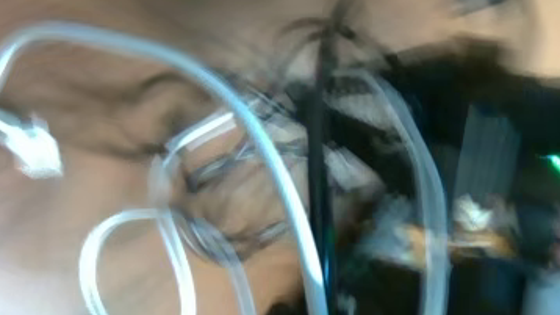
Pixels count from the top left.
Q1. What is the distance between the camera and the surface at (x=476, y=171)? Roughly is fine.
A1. Close to 21 centimeters.

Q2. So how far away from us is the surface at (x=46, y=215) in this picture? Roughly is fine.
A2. It's roughly 24 centimeters from the lens.

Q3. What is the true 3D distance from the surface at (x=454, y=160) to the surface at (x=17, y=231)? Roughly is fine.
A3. approx 19 centimeters

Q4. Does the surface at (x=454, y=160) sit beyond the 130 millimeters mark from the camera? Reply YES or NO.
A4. YES

